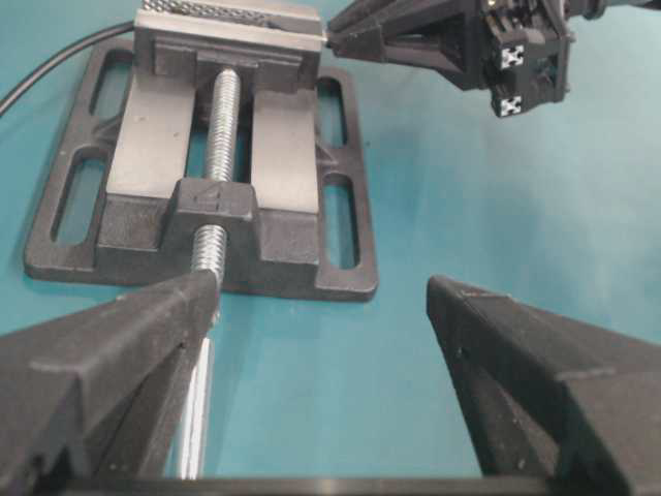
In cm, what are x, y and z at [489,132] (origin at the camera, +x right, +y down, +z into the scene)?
(11.3, -7.4, 43.7)

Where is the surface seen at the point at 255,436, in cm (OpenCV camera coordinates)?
(-2.6, 7.9, 27.1)

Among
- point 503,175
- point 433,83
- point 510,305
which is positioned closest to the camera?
point 510,305

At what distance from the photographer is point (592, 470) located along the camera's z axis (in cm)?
8.9

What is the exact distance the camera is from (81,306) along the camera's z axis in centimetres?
29.3

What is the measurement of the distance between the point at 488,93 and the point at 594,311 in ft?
0.609

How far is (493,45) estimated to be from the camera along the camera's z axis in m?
0.317

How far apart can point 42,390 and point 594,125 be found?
0.456m

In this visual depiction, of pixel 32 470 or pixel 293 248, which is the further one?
pixel 293 248

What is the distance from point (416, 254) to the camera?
354 mm

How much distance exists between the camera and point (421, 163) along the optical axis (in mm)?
404

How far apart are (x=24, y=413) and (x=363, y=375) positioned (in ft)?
0.734

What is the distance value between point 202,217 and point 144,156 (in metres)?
0.067

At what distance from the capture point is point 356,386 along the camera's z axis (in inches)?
11.61

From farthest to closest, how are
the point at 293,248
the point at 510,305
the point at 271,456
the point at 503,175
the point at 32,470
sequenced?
the point at 503,175
the point at 293,248
the point at 271,456
the point at 510,305
the point at 32,470

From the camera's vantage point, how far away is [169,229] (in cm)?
27.5

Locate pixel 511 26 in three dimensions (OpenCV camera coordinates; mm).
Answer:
(92, -104, 313)

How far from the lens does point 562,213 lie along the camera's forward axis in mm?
399

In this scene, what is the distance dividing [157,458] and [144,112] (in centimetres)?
24.4

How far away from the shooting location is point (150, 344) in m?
0.115

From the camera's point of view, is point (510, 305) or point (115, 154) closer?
point (510, 305)

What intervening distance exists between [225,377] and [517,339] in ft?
0.634

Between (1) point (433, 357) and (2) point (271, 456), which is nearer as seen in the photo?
(2) point (271, 456)
